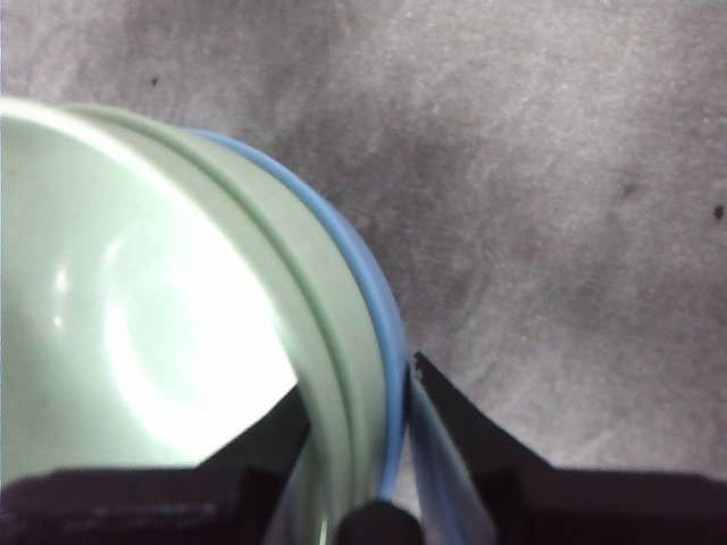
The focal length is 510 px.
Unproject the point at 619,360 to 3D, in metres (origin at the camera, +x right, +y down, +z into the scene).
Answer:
(0.074, 0.027, 0.154)

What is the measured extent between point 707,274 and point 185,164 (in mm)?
141

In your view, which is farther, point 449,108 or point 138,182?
point 449,108

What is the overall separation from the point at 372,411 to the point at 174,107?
170mm

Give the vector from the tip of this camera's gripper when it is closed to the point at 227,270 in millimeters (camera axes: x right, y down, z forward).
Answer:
(-42, -26, 16)

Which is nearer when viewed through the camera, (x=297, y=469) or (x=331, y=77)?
(x=297, y=469)

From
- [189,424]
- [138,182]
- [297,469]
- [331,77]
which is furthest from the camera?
[331,77]

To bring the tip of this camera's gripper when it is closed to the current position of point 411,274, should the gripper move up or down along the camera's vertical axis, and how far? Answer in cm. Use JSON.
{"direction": "up", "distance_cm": 2.5}

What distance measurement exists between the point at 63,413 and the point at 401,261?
0.115 m

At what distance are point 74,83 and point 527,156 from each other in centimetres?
20.8

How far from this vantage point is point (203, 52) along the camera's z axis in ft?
0.701

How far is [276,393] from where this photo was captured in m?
0.153

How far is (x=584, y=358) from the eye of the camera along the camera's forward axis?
0.515 ft

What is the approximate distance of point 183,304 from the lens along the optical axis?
0.154 meters

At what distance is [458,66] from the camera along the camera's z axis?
6.92 inches

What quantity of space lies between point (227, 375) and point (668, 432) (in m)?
0.130

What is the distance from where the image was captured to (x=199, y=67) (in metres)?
0.214

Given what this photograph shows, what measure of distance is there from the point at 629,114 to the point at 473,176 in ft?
0.162

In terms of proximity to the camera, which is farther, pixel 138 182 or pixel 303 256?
pixel 138 182

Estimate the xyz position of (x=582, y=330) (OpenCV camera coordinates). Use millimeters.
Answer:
(64, 18, 157)

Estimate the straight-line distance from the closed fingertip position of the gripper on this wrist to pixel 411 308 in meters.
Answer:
0.046

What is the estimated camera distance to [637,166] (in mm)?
154

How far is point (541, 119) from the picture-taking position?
0.165 metres

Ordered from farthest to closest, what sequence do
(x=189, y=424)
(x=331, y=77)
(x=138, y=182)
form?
(x=331, y=77), (x=189, y=424), (x=138, y=182)

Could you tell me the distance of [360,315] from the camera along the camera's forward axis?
0.372ft

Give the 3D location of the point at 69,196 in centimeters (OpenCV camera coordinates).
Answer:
(-8.2, -2.0, 14.0)

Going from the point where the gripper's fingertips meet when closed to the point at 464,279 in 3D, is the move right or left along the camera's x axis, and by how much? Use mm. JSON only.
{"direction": "right", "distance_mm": 31}
